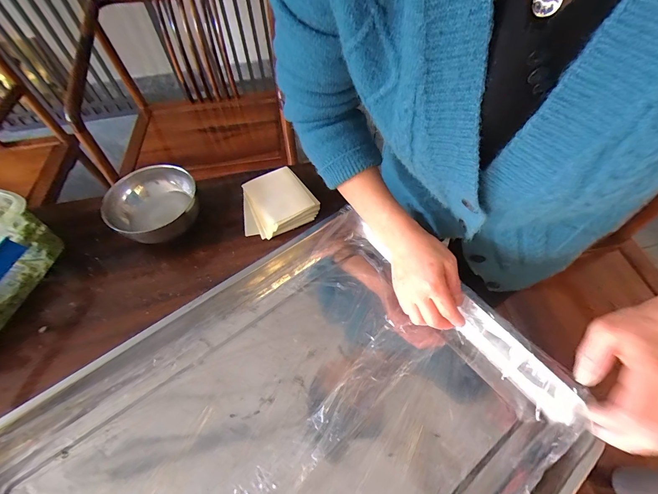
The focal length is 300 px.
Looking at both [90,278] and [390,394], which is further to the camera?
[90,278]

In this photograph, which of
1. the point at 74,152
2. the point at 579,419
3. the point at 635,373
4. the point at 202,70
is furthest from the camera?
the point at 202,70

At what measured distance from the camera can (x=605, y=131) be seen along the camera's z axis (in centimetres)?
17.6

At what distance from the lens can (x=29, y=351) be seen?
17.28 inches

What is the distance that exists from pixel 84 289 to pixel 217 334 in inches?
9.42

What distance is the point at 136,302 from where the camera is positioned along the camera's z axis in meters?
0.440

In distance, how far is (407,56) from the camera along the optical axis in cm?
20.2

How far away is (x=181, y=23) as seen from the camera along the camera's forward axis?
116.4 centimetres

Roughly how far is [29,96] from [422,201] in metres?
1.254

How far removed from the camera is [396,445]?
333 millimetres

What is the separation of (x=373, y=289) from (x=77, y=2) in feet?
6.307

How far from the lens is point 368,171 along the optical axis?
1.208 ft

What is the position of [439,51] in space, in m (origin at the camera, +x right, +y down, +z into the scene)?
(0.069, -0.123, 0.191)

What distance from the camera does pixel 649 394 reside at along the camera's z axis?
23.9 cm

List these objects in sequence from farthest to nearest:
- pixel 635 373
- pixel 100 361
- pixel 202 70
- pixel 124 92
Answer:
pixel 124 92, pixel 202 70, pixel 100 361, pixel 635 373

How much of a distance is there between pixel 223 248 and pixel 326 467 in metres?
0.332

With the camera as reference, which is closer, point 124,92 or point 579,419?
point 579,419

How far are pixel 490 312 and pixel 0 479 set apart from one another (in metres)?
0.576

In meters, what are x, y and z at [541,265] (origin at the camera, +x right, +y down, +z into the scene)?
(0.313, 0.027, 0.446)

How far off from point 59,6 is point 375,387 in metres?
2.159

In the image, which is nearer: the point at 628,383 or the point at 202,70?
the point at 628,383

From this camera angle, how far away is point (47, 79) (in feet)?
6.070

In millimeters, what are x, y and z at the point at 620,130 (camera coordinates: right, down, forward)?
(165, -66, 172)
